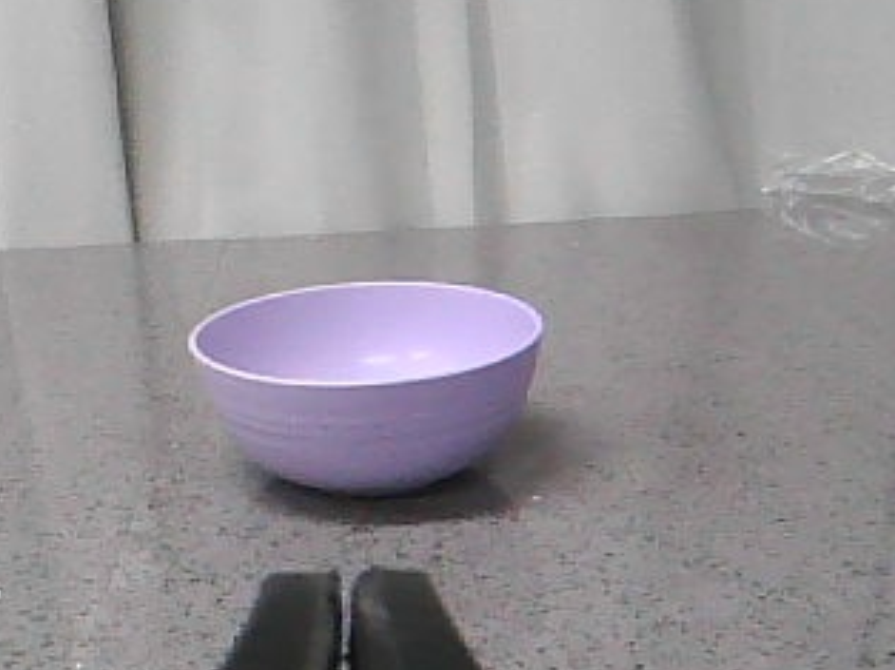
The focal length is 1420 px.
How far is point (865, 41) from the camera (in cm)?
96.2
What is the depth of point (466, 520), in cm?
50.3
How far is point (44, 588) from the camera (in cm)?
46.9
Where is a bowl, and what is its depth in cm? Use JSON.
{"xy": [366, 389], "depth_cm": 47.1}
